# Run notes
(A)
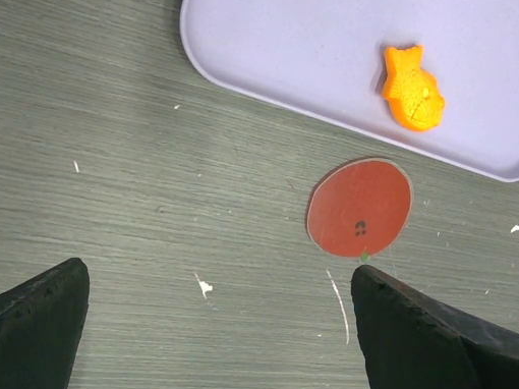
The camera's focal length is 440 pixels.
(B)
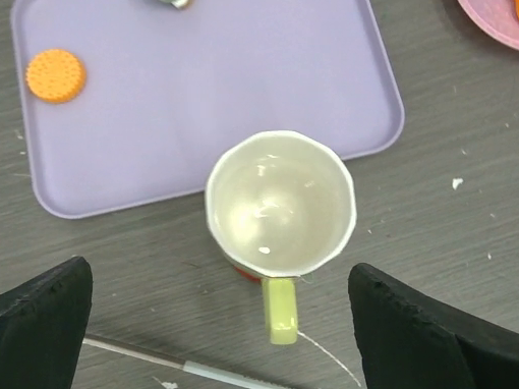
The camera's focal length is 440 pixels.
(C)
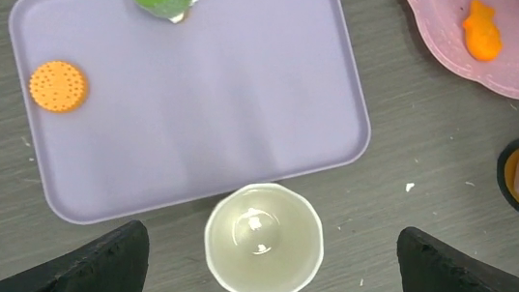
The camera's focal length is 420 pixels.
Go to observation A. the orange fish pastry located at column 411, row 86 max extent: 61mm
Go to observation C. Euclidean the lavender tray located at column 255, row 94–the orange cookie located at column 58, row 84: 178mm
